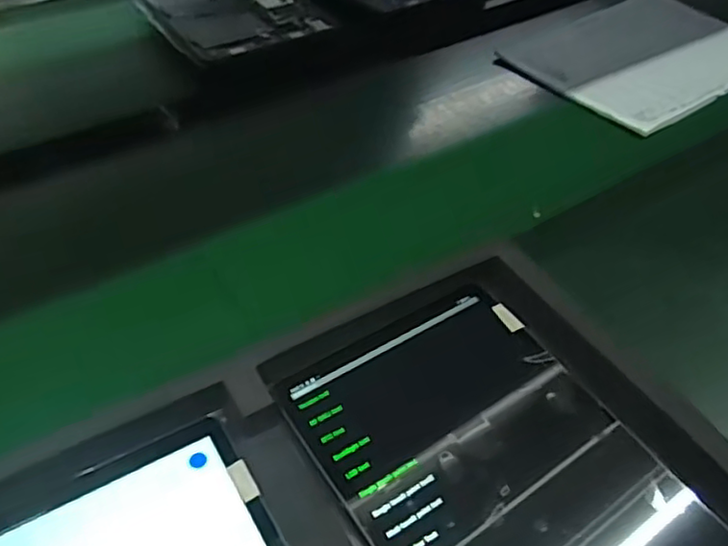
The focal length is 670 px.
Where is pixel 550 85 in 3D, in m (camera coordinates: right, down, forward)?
(0.197, -0.198, 0.705)

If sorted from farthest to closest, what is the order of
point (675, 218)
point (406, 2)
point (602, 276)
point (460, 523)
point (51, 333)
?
point (406, 2) > point (602, 276) > point (675, 218) > point (51, 333) > point (460, 523)

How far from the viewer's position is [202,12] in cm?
78.4

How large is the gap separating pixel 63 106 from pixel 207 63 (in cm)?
15.6

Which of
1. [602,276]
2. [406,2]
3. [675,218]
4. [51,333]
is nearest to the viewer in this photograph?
[51,333]

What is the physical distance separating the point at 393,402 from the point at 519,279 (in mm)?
378

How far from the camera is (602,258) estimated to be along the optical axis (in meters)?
0.706

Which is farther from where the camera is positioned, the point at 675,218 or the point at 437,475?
the point at 675,218

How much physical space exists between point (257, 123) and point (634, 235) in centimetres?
66.0

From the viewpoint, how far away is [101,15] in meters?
0.794

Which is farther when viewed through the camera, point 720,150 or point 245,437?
point 720,150

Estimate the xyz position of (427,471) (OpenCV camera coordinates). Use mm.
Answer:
(36, 113, 376)

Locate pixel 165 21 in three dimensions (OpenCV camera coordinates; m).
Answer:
(-0.215, -0.273, 0.741)

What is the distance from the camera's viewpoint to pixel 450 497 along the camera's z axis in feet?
1.200

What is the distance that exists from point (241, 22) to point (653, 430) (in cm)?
61.3

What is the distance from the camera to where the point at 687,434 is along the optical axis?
1.250 ft

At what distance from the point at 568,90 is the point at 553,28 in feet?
0.362

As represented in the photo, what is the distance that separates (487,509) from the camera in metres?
0.364

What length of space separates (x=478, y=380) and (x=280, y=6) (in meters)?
0.488

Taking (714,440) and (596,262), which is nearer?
(714,440)

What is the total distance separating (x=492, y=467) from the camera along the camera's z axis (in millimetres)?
377

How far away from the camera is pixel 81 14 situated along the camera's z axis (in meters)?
0.799

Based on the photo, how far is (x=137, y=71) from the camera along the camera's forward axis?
73.5cm
